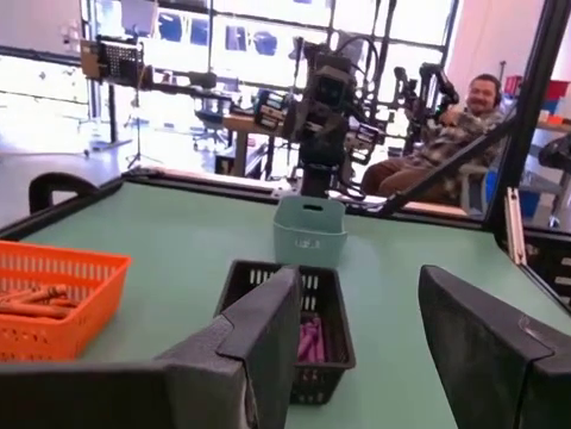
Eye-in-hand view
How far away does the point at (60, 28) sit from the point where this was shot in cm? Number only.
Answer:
336.2
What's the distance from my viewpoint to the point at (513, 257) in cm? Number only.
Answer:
63.2
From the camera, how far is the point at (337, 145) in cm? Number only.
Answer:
56.7
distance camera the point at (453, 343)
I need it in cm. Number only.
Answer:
8.0
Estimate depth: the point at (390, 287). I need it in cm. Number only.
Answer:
50.9
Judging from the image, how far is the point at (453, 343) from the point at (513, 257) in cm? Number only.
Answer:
66.2
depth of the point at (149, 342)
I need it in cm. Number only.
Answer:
36.2
